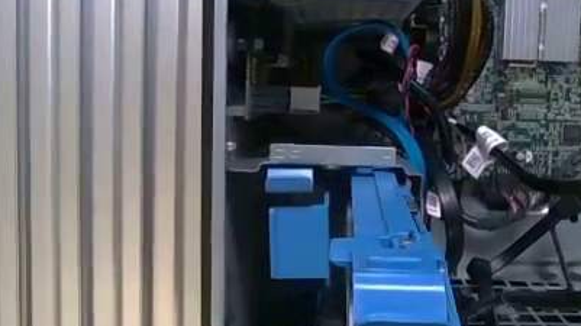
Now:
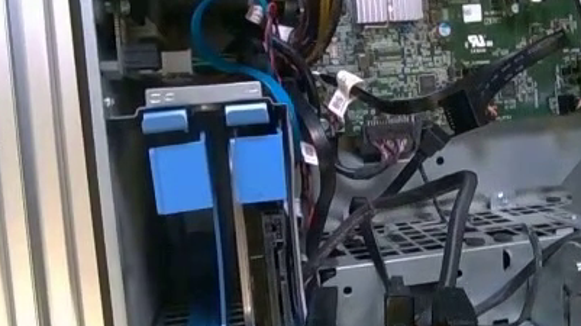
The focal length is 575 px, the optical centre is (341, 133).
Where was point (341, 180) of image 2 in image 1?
[460, 226]
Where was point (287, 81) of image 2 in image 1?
[419, 126]
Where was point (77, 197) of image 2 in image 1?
[190, 206]
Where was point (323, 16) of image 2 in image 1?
[469, 60]
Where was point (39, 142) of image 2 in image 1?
[161, 147]
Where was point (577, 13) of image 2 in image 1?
out of view
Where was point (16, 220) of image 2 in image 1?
[132, 221]
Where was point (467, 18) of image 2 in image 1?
out of view
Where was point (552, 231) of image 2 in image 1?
out of view
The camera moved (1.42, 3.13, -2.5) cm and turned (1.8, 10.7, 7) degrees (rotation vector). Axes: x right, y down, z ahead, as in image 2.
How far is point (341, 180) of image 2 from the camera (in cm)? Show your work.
Same point in image 1: (460, 226)
Lens distortion: small
Without the rotation = (460, 226) rotated by (-1.8, -10.7, -7) degrees = (363, 234)
Disparity in y = 234 - 180 = 54 px
Pixels from centre = 234 - 133 = 101 px
Depth = (focal length * move down - pixels from centre * move ahead) / disparity = (575 * 3.13 - 101 * (-2.5)) / 54 = (1799.75 - (-252.5)) / 54 = 2052.25 / 54 = 38.0 cm
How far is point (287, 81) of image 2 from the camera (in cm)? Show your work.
Same point in image 1: (419, 126)
Lens distortion: small
Without the rotation = (419, 126) rotated by (-1.8, -10.7, -7) degrees = (311, 141)
Disparity in y = 141 - 81 = 60 px
Pixels from centre = 141 - 133 = 8 px
Depth = (focal length * move down - pixels from centre * move ahead) / disparity = (575 * 3.13 - 8 * (-2.5)) / 60 = (1799.75 - (-20)) / 60 = 1819.75 / 60 = 30.3 cm
